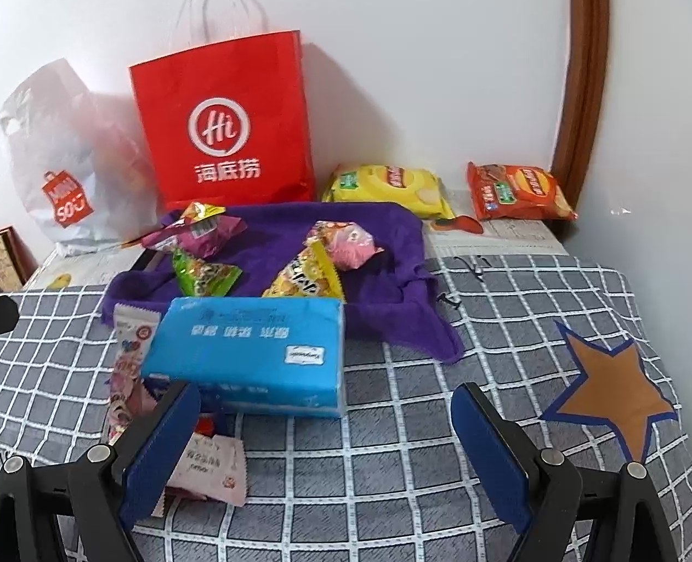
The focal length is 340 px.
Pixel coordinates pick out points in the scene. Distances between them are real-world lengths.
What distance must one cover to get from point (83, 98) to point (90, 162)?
10.4 centimetres

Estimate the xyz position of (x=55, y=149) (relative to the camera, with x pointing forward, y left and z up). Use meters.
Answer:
(0.317, 0.403, 0.191)

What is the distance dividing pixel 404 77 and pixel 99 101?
1.693 ft

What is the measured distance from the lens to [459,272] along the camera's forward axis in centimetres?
38.0

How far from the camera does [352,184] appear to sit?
477mm

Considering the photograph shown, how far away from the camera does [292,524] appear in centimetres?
18.0

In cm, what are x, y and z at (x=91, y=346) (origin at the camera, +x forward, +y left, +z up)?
(30.0, 28.8, -7.2)

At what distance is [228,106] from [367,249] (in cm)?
25.8

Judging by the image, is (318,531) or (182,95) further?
(182,95)

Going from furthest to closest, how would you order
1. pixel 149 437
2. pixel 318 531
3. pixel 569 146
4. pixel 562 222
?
1. pixel 562 222
2. pixel 569 146
3. pixel 318 531
4. pixel 149 437

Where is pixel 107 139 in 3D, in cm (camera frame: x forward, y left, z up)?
(37.5, 34.7, 21.4)

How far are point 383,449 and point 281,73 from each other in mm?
405

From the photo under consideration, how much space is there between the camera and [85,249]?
1.470 ft

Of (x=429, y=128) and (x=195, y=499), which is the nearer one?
(x=195, y=499)

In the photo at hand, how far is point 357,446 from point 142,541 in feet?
0.595

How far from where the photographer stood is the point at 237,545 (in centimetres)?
16.1

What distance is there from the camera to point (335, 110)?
1.595 feet

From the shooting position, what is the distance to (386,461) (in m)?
0.222

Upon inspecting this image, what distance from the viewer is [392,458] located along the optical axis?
22.3 centimetres

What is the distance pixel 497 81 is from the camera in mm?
450

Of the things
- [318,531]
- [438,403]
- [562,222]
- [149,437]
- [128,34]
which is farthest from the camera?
[562,222]

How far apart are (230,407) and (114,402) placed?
0.099m

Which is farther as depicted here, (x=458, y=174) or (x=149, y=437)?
(x=458, y=174)
